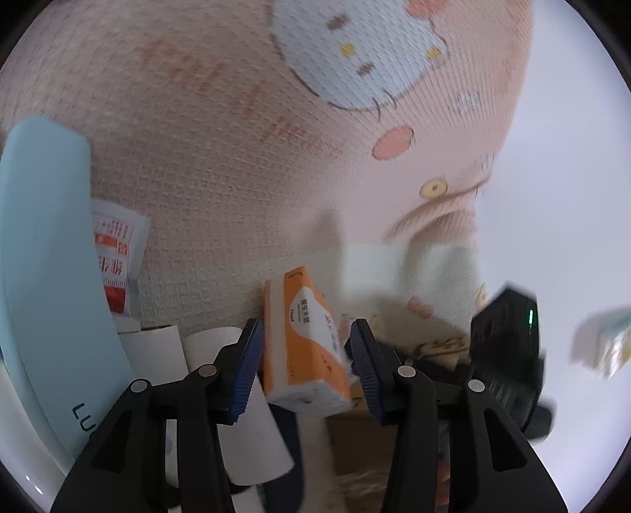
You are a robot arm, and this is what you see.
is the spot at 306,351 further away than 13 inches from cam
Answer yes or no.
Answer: No.
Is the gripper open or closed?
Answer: The gripper is open, with a gap between its two fingers.
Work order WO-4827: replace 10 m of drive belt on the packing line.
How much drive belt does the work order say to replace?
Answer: The work order says to replace 10 m of drive belt.
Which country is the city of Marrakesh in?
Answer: Morocco
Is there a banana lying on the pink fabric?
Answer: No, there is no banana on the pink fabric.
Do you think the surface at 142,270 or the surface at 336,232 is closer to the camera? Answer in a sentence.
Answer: Between the surface at 142,270 and the surface at 336,232, the one that comes first in depth is the surface at 142,270.
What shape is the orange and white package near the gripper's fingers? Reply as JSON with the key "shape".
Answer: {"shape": "rectangular box"}
